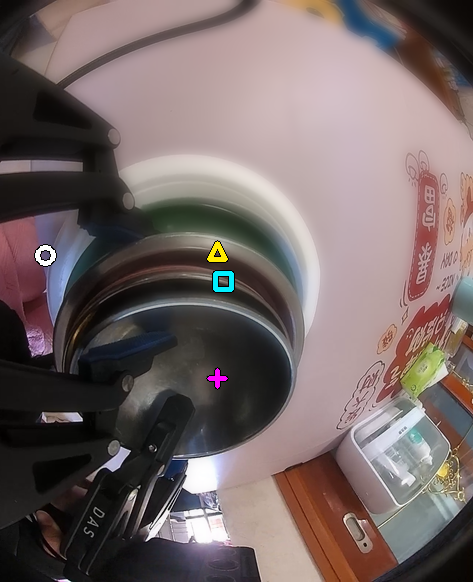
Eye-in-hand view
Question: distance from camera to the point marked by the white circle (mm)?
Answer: 138 millimetres.

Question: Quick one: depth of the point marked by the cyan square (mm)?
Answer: 94 millimetres.

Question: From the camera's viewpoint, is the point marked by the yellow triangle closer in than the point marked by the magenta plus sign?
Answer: Yep.

